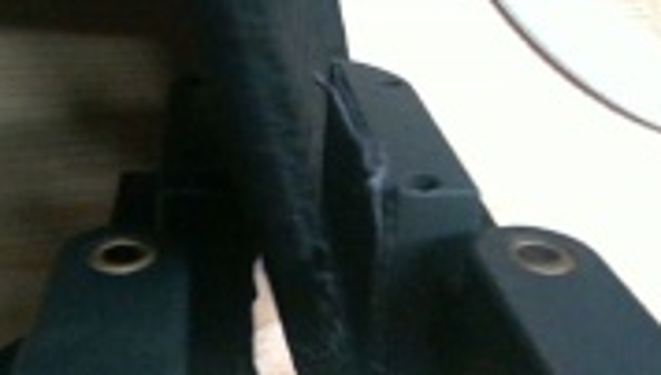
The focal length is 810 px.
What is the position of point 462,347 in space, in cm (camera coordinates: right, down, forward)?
(1.2, 1.5, 8.1)

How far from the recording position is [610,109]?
250mm

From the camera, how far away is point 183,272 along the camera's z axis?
0.237ft

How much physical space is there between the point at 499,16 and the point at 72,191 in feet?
0.485

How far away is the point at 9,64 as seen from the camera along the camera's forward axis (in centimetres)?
15.6

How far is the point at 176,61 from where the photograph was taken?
0.179 m

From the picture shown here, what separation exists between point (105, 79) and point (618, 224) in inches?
5.45

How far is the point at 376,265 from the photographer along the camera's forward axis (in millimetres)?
82

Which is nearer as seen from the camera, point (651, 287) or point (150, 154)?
point (150, 154)

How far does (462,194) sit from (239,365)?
29 mm

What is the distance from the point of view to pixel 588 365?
6.5cm

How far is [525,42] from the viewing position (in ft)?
0.810

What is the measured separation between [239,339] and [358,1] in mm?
150

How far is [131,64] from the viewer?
17.2 centimetres

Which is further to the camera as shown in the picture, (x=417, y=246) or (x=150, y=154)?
(x=150, y=154)

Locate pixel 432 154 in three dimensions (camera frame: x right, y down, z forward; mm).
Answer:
(10, -4, 87)

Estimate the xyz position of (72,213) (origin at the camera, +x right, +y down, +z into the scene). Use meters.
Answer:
(-0.049, 0.005, 0.148)

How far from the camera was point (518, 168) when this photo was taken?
8.52 inches

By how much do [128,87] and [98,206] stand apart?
0.099ft

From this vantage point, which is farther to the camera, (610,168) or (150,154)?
(610,168)

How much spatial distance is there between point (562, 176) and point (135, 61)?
0.384 ft

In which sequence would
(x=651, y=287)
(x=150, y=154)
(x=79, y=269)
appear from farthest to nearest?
(x=651, y=287), (x=150, y=154), (x=79, y=269)

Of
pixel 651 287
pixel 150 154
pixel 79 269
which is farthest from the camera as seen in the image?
pixel 651 287
